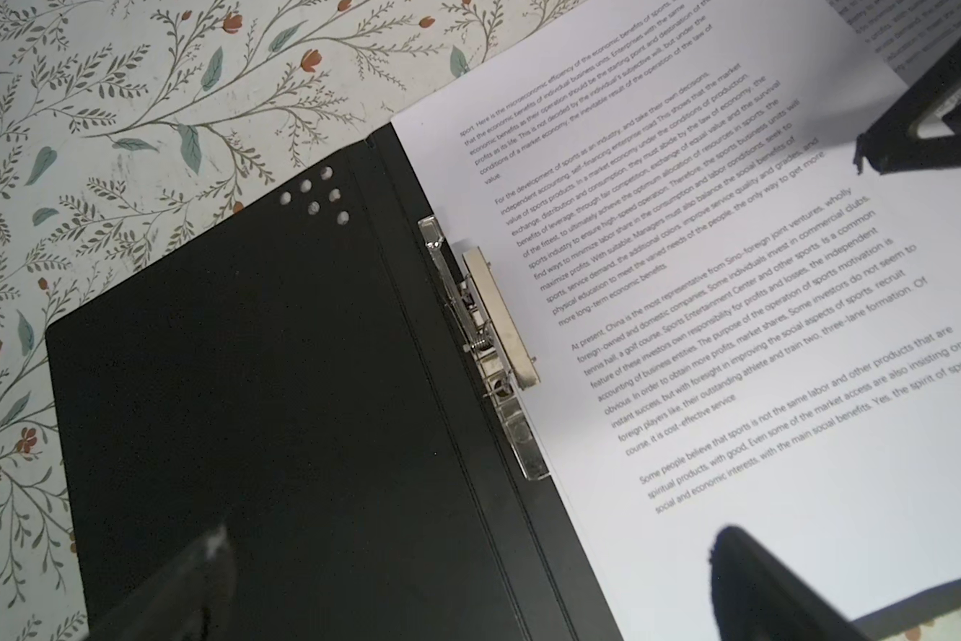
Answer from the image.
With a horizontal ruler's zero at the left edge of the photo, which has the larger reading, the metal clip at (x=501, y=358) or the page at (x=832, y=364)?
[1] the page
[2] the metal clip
1

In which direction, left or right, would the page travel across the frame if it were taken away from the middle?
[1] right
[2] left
1

